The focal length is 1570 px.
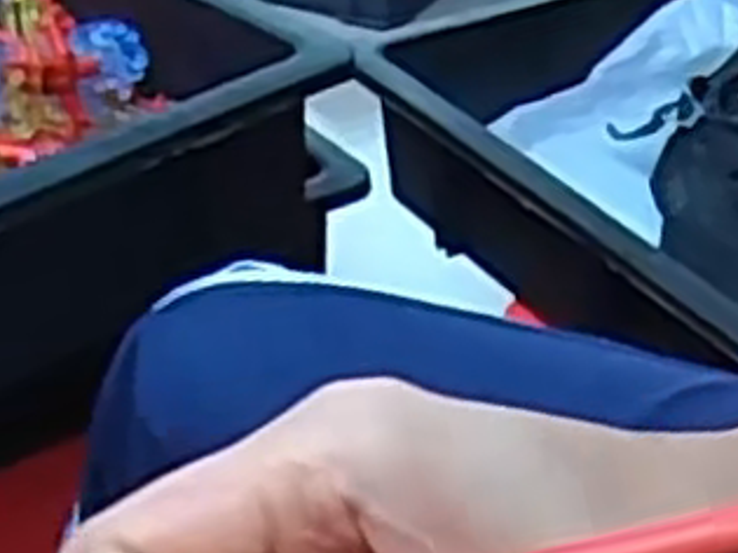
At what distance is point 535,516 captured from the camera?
0.772ft

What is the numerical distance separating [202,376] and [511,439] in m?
0.286

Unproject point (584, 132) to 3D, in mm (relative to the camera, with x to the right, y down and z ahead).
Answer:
(127, -85, 924)

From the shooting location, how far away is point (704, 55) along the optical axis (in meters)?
0.943

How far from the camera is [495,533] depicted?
23.6 centimetres

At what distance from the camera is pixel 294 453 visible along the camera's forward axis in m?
0.235

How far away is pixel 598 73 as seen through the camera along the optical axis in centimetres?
92.7

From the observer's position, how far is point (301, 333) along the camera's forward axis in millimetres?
518

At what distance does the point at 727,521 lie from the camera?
226 mm

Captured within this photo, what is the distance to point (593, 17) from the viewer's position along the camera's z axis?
0.911 metres

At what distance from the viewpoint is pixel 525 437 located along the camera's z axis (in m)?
0.245

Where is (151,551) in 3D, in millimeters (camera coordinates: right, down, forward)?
(-31, 40, 233)

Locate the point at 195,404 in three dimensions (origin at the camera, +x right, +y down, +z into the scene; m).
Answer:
(-0.055, 0.041, 0.519)
